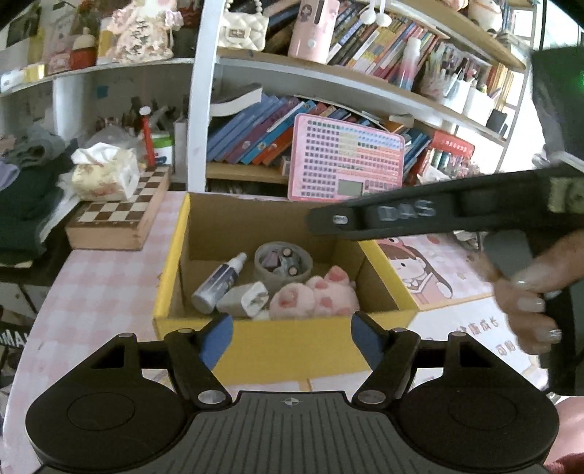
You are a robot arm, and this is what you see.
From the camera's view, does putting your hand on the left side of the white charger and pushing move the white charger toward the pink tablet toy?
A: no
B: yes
B
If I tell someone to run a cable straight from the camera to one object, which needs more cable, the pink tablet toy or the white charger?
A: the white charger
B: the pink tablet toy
B
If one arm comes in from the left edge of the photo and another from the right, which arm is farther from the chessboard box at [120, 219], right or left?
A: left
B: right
B
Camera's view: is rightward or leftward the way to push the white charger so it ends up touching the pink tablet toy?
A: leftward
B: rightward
B
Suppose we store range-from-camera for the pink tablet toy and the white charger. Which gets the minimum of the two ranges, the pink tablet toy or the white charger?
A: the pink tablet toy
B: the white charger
B
